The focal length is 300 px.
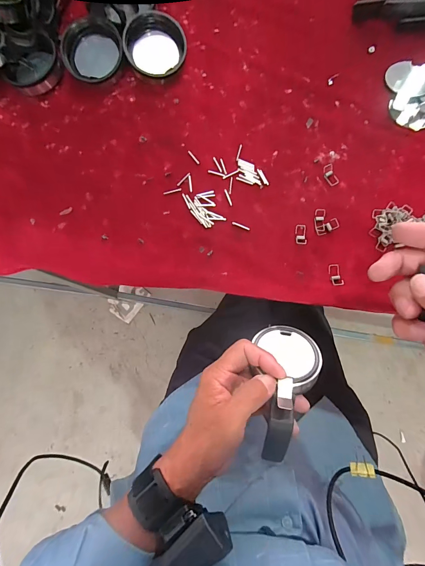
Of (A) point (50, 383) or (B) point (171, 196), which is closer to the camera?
(B) point (171, 196)

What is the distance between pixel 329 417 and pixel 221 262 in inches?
12.61

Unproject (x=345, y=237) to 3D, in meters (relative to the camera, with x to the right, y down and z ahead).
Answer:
(0.144, -0.049, 0.326)

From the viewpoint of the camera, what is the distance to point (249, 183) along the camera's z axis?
0.341 m

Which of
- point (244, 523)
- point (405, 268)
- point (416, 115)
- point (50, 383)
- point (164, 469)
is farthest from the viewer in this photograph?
point (50, 383)

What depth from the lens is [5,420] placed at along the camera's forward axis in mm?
1018

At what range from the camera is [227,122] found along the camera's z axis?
1.165 feet

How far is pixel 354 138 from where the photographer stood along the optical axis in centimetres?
34.7

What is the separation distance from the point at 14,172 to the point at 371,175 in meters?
0.409

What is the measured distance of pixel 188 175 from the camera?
34.4cm

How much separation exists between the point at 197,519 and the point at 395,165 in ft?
1.345

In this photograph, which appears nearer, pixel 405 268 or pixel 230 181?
pixel 405 268

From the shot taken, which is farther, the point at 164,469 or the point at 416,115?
the point at 416,115

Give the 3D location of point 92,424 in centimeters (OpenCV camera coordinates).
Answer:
(-40.2, 47.6, 100.9)

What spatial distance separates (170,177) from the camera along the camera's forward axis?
34.4 centimetres

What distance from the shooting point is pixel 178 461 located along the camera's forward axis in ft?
0.869

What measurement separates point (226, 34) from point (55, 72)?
21.9cm

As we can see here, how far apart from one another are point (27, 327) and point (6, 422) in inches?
12.52

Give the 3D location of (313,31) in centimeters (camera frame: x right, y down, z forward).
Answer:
(12.8, -31.8, 38.0)

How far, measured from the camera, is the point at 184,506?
0.268m

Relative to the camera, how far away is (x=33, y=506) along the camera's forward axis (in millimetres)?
928

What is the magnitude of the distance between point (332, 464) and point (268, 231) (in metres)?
0.339

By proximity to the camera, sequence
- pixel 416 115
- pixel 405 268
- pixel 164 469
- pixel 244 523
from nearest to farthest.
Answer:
pixel 405 268 < pixel 164 469 < pixel 244 523 < pixel 416 115
